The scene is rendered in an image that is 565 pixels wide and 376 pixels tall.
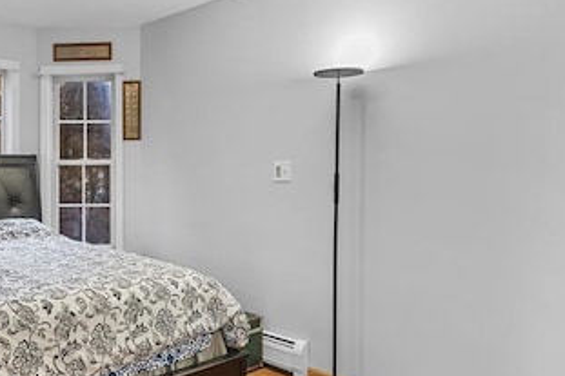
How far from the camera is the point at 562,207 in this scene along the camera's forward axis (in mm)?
2404

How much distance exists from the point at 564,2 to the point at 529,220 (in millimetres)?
882

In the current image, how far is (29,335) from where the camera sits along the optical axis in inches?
66.6

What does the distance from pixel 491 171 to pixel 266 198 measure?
4.20 feet

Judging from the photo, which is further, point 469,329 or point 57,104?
point 57,104

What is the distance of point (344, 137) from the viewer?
3013 mm

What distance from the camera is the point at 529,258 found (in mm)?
2472

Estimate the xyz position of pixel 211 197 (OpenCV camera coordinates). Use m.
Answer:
(-0.51, 0.06, 3.62)

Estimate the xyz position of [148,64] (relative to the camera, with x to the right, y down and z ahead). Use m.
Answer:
(-1.05, -0.96, 3.93)

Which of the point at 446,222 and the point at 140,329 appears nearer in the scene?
the point at 140,329

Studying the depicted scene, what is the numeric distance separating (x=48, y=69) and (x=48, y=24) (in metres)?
0.35

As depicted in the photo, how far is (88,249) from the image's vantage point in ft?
9.25

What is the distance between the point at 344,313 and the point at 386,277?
330mm

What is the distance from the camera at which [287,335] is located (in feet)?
10.7

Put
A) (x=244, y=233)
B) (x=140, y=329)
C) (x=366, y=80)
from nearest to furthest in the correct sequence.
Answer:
(x=140, y=329) < (x=366, y=80) < (x=244, y=233)

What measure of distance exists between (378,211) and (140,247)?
196 centimetres

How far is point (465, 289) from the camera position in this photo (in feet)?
8.63

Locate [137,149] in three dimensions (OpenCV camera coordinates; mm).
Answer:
(-1153, -301, 3989)

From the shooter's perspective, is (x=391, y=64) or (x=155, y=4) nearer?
(x=391, y=64)

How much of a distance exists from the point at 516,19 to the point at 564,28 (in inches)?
7.1

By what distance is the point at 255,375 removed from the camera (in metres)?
3.20

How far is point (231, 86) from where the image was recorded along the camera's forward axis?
3477 mm

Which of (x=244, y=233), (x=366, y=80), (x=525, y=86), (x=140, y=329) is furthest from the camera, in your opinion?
(x=244, y=233)
